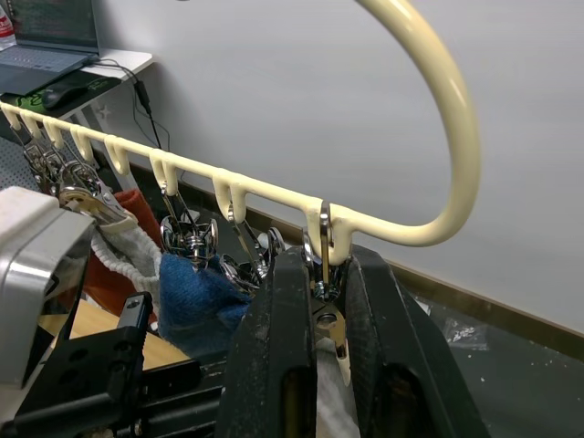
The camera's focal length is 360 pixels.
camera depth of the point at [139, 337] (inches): 5.3
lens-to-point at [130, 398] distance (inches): 4.7
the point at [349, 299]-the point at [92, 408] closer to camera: point at [349, 299]
